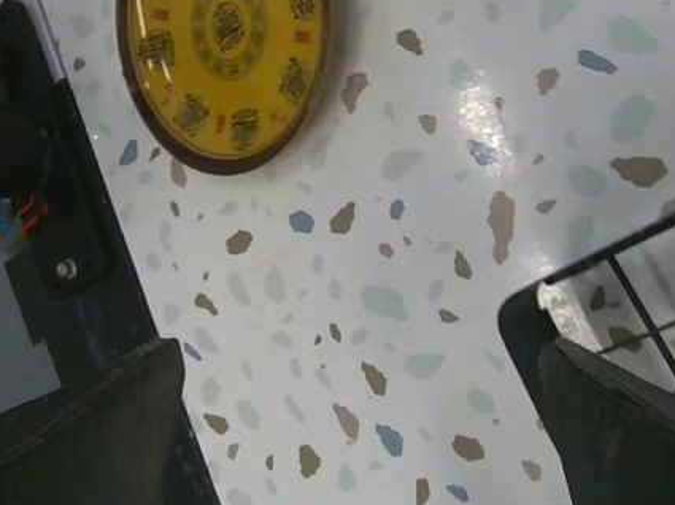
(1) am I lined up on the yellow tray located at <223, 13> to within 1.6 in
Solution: no
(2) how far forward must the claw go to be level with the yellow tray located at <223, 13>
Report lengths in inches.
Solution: 9.2 in in the pointing direction.
